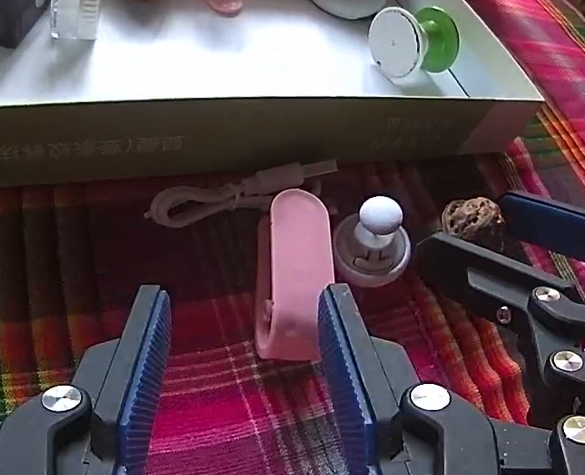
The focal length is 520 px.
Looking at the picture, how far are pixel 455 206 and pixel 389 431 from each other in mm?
107

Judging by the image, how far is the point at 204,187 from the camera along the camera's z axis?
165 millimetres

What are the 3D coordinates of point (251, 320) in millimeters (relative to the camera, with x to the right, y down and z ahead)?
(-12, 25, 149)

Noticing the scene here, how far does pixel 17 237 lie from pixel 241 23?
14.3cm

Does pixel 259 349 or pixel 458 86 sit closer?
pixel 259 349

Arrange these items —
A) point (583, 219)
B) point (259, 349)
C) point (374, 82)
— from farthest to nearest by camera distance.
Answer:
1. point (374, 82)
2. point (583, 219)
3. point (259, 349)

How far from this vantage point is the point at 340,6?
0.244 meters

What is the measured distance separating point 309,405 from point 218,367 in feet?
0.091

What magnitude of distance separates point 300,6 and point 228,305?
0.553 ft

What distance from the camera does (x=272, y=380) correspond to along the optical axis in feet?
0.463

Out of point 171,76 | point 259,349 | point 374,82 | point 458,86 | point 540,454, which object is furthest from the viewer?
point 458,86

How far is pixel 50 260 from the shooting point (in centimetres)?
13.7

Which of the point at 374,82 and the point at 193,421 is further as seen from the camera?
the point at 374,82

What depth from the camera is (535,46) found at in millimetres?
322

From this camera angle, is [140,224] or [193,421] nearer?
[193,421]

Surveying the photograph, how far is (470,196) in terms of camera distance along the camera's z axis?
0.209 metres

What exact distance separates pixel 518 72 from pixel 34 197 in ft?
0.678

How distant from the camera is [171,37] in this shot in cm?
20.1

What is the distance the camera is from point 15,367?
0.389 ft

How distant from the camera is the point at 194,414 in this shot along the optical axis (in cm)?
12.9

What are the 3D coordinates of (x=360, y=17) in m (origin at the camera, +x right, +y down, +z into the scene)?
(0.037, -0.113, 0.249)

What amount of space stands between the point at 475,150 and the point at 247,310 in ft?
0.428

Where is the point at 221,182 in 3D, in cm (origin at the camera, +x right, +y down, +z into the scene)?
(-2.3, -1.8, 16.7)
